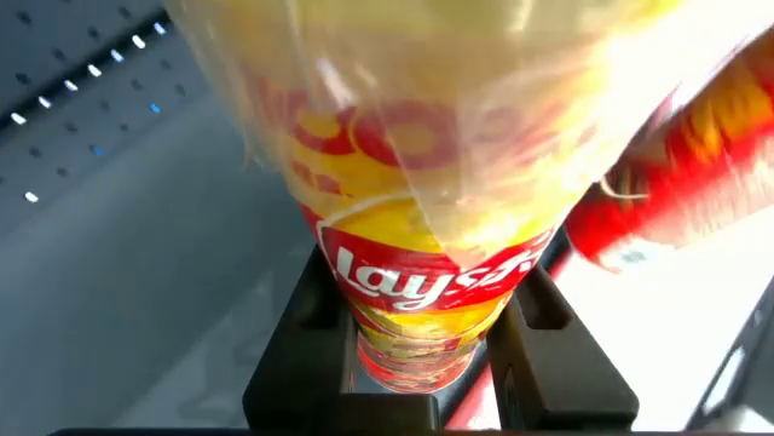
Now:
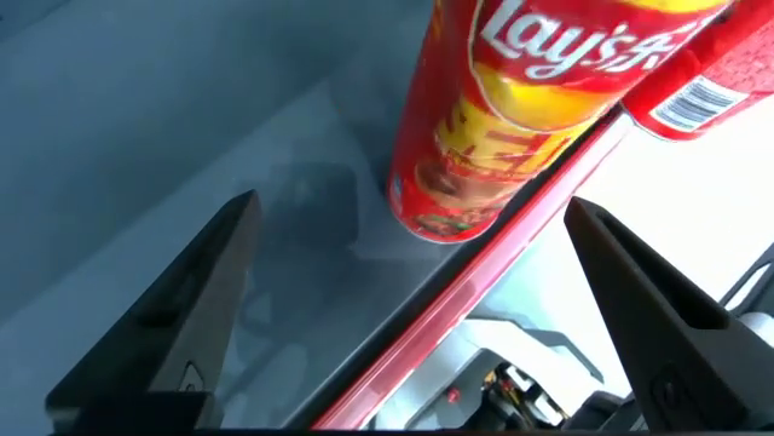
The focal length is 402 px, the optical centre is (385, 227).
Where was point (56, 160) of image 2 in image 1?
[49, 351]
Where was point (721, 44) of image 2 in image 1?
[642, 217]
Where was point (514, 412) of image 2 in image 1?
out of view
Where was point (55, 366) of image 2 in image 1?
out of view
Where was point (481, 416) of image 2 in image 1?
out of view
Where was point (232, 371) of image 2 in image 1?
out of view
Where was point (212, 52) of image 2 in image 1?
[198, 225]
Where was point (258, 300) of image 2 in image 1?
out of view
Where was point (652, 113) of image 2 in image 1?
[603, 256]
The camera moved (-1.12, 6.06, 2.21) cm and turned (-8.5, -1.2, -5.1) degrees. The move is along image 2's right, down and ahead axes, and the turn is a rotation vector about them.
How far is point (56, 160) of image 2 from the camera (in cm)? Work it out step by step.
In image 1: (49, 351)
Lens distortion: small
Without the rotation = (49, 351) rotated by (8.5, 1.2, 5.1) degrees = (66, 258)
Shift in y = 258 - 160 = 98 px
Pixels from centre = 258 - 227 = 31 px
Depth = (focal length * move down - pixels from centre * move ahead) / shift = (402 * 6.06 - 31 * 2.21) / 98 = (2436.12 - 68.51) / 98 = 2367.61 / 98 = 24.2 cm
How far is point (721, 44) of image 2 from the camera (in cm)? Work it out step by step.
In image 1: (642, 217)
Lens distortion: small
Without the rotation = (642, 217) rotated by (8.5, 1.2, 5.1) degrees = (659, 180)
Shift in y = 180 - 44 = 136 px
Pixels from centre = 180 - 227 = -47 px
Depth = (focal length * move down - pixels from centre * move ahead) / shift = (402 * 6.06 - (-47) * 2.21) / 136 = (2436.12 - (-103.87)) / 136 = 2539.99 / 136 = 18.7 cm
